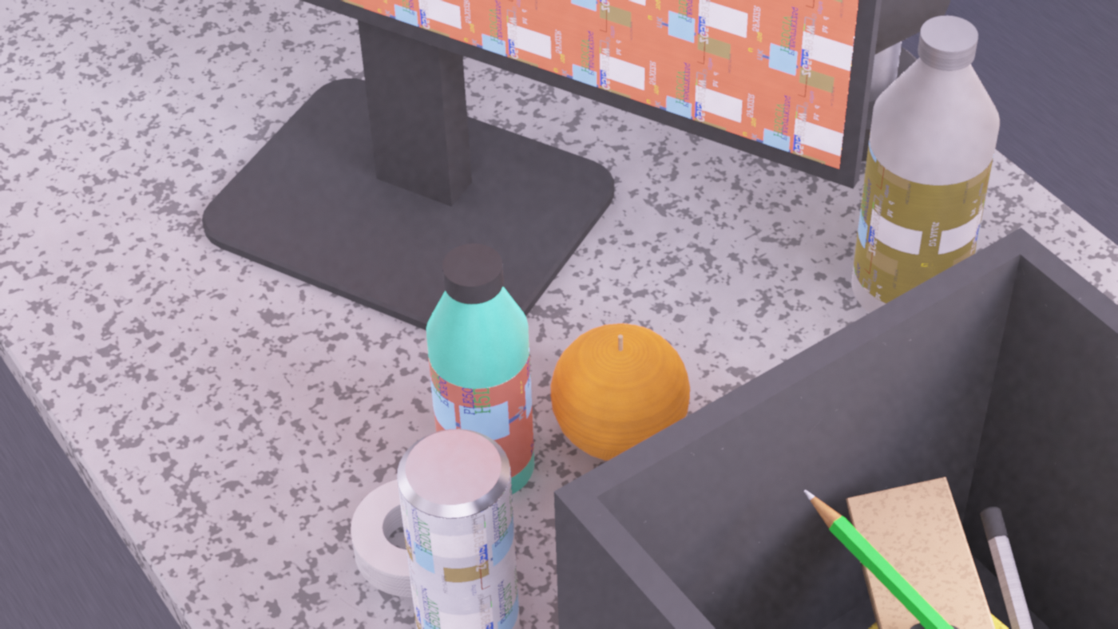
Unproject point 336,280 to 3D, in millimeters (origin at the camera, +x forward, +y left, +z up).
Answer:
(1177, 133, 20)

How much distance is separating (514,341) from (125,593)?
1.10m

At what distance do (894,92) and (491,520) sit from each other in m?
0.34

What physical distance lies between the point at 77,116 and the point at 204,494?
0.34 meters

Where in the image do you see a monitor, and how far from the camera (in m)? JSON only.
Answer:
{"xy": [508, 183], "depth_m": 1.231}

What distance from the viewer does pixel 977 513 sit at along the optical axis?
101.7cm

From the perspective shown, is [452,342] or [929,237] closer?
[452,342]

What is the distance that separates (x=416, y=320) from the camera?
3.793 ft

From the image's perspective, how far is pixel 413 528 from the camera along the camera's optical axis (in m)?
0.93

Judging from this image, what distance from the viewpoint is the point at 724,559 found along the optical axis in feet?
2.95

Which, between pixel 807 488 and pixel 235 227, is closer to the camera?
pixel 807 488

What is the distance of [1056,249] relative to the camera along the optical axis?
3.924 feet

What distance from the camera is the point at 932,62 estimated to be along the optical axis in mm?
1037

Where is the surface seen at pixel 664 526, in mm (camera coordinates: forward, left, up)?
(846, -46, -91)

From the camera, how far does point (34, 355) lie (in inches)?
45.42

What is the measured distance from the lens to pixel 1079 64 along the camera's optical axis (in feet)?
8.23

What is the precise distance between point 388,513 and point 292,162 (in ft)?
0.97

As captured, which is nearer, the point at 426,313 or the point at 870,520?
the point at 870,520
